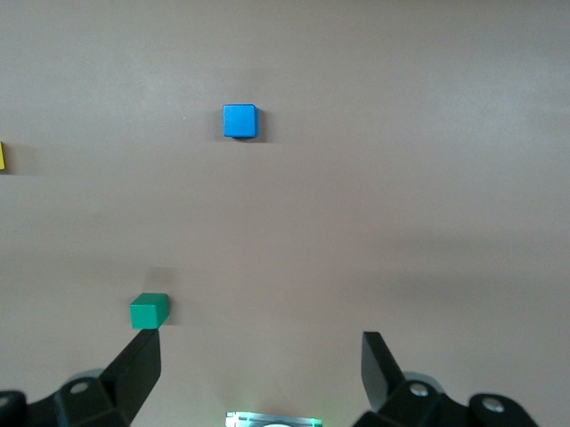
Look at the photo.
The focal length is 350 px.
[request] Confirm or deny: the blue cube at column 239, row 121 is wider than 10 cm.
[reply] Nope.
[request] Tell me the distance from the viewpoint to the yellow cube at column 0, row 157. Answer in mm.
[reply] It's about 609 mm away.
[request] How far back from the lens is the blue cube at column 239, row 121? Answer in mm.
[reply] The camera is 535 mm from the blue cube at column 239, row 121.
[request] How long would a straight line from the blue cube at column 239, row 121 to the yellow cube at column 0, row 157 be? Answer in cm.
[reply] 44.5 cm or so.
